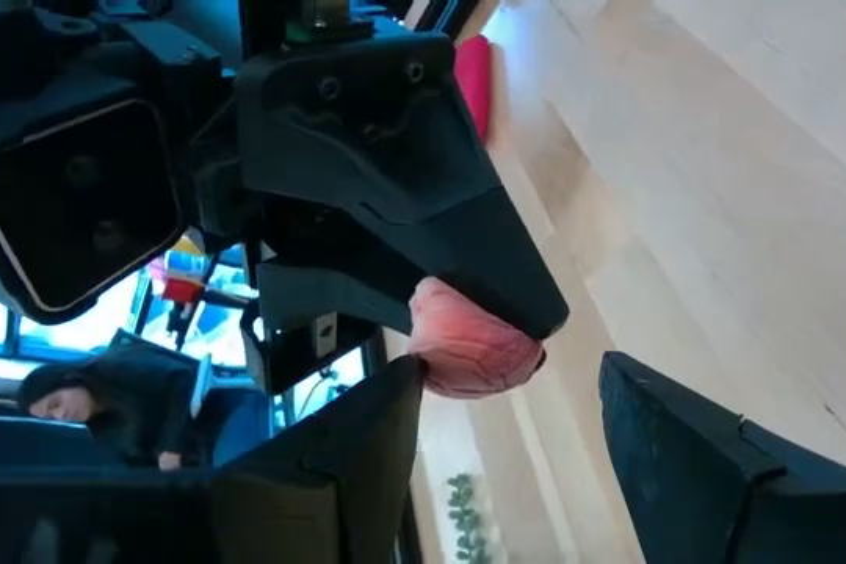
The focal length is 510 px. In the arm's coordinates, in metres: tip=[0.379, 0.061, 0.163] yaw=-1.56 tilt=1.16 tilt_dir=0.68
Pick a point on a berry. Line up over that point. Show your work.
Berry: pixel (470, 348)
Going straight down, the gripper lands at: (513, 376)
Gap right in the image: about -0.004 m
Gap up in the image: about 0.006 m
Image right, in the arm's axes = (cos(yaw), sin(yaw)) = (cos(-1.56), sin(-1.56)) = (0.011, -1.000)
Image up, in the arm's axes = (-sin(yaw), cos(yaw)) = (1.000, 0.011)
Move = gap right * image right + gap up * image up = -0.004 * (0.011, -1.000) + 0.006 * (1.000, 0.011) = (0.006, 0.004) m
Goal = tip + move = (0.379, 0.061) + (0.006, 0.004) = (0.385, 0.065) m
Distance to move = sqrt(0.006^2 + 0.004^2) = 0.007 m
Lined up before the move (within 0.02 m)? 0.007 < 0.02, so yes
